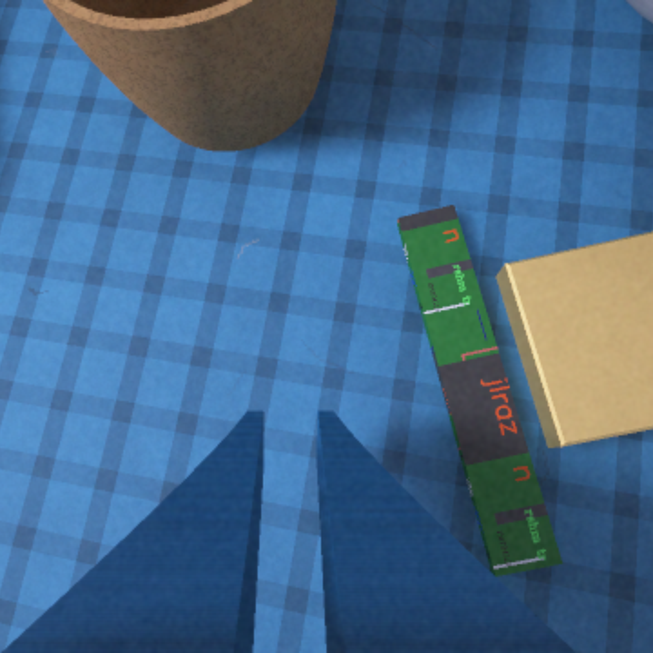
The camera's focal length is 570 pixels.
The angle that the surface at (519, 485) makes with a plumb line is 90 deg.
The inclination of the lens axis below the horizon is 76 deg.
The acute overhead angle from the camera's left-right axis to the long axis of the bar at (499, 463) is 78 deg.
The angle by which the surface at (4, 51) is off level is 0 deg.
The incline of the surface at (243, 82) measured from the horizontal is 83 deg.
